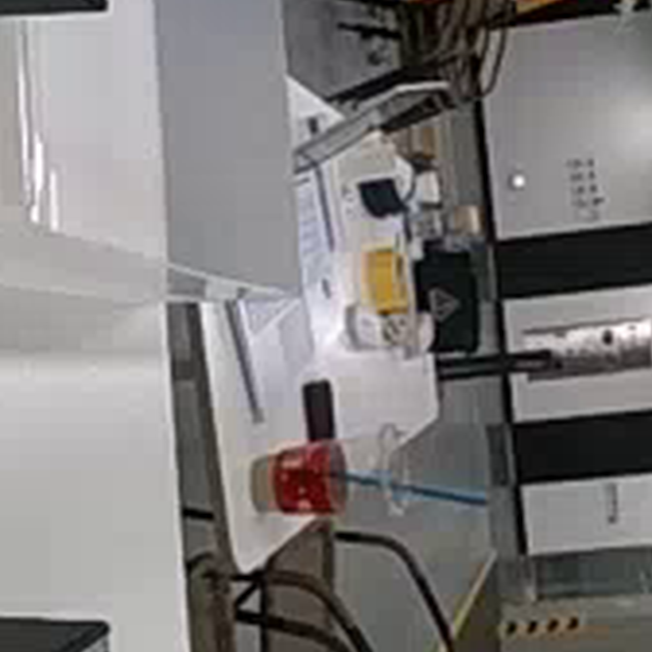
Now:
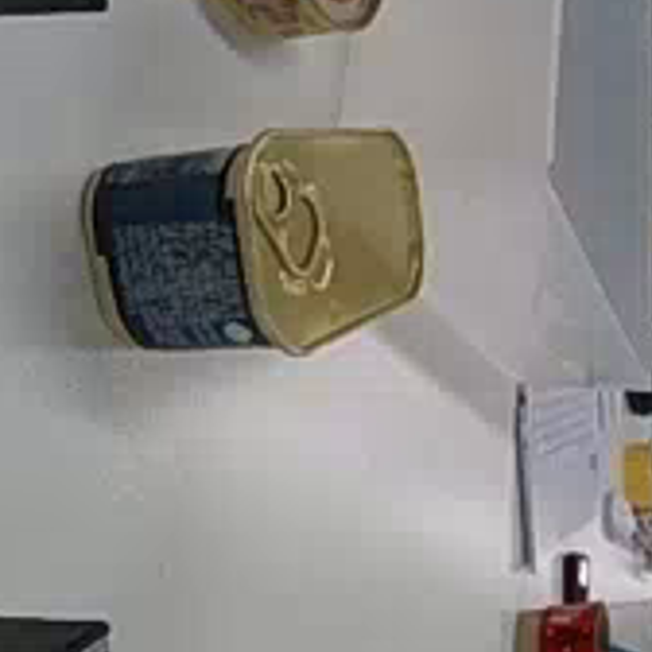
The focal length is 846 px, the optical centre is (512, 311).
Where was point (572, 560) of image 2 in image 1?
[310, 390]
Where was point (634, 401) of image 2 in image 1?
[370, 200]
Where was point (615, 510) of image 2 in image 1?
[358, 322]
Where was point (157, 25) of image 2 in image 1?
out of view
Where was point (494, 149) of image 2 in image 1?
out of view
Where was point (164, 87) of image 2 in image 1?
out of view
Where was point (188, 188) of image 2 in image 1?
out of view
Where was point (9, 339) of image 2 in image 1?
out of view
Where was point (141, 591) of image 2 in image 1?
out of view
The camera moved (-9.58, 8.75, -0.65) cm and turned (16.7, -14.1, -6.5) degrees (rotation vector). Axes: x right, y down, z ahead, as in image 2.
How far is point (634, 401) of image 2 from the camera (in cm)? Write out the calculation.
Same point in image 1: (370, 200)
Lens distortion: small
With the camera's turn undone = (370, 200) rotated by (-16.7, 14.1, 6.5) degrees = (580, 446)
Shift in x = 580 − 634 = -54 px
Pixels from centre = 580 − 512 = 68 px
Depth = (focal length × move right − pixels from centre × move ahead) ÷ shift = (846 × (-9.58) − 68 × (-0.65)) ÷ (-54) = (-8104.68 − (-44.2)) ÷ (-54) = -8060.48 ÷ (-54) = 149.3 cm
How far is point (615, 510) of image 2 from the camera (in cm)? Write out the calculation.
Same point in image 1: (358, 322)
Lens distortion: small
With the camera's turn undone = (358, 322) rotated by (-16.7, 14.1, 6.5) degrees = (552, 569)
Shift in x = 552 − 615 = -63 px
Pixels from centre = 552 − 512 = 40 px
Depth = (focal length × move right − pixels from centre × move ahead) ÷ shift = (846 × (-9.58) − 40 × (-0.65)) ÷ (-63) = (-8104.68 − (-26)) ÷ (-63) = -8078.68 ÷ (-63) = 128.2 cm
